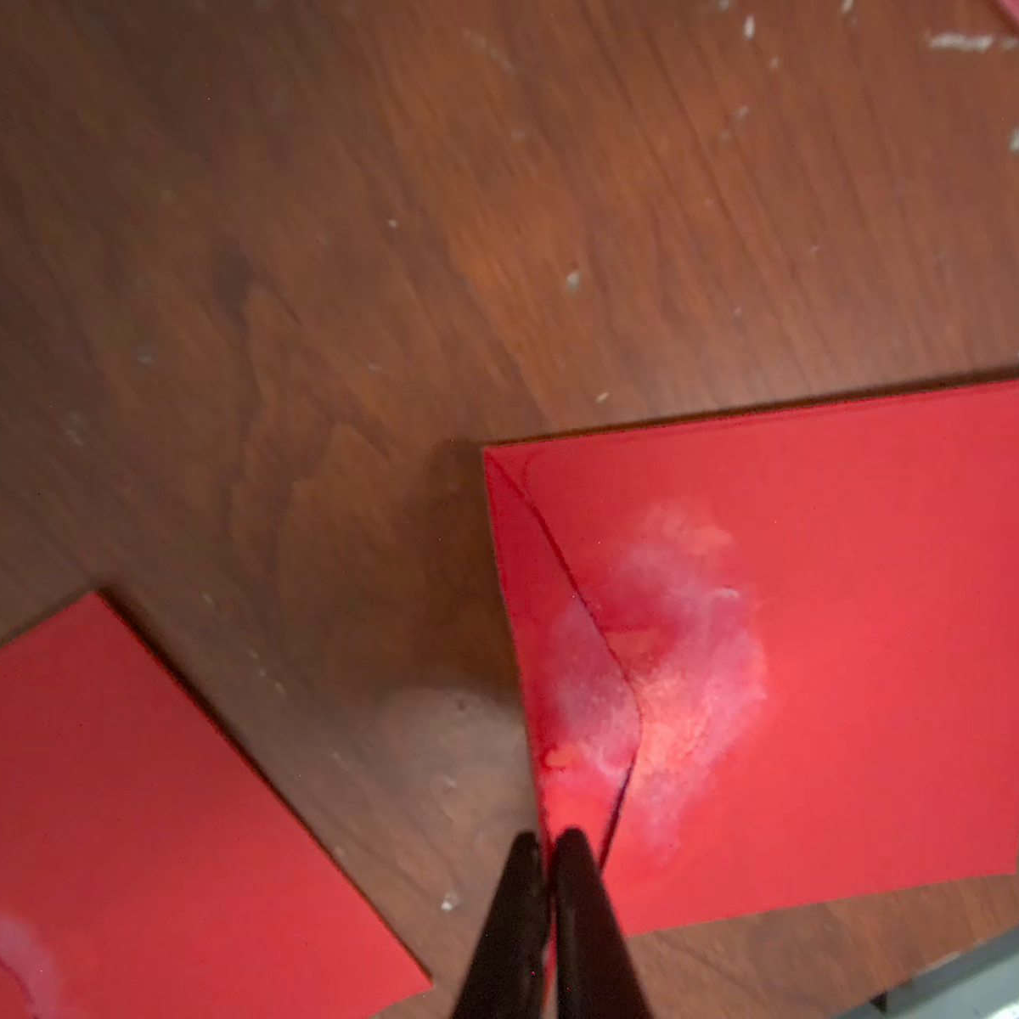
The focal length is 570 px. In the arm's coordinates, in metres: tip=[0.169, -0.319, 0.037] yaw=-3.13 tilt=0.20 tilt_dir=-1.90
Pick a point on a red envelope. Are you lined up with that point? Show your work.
Red envelope: pixel (789, 585)
Where the gripper would land: (550, 773)
Offset right in the image ≈ 0.045 m
Offset up in the image ≈ 0.033 m
Image right, in the arm's axes = (cos(yaw), sin(yaw)) = (cos(-3.13), sin(-3.13)) = (-1.000, -0.012)
Image up, in the arm's axes = (-sin(yaw), cos(yaw)) = (0.012, -1.000)
Move = offset right * image right + offset up * image up = 0.045 * (-1.000, -0.012) + 0.033 * (0.012, -1.000) = (-0.045, -0.034) m
Goal = tip + move = (0.169, -0.319) + (-0.045, -0.034) = (0.124, -0.353) m
Distance to move = sqrt((-0.045)^2 + (-0.034)^2) = 0.056 m
Lined up (within 0.02 m)? 0.056 >= 0.02, so no
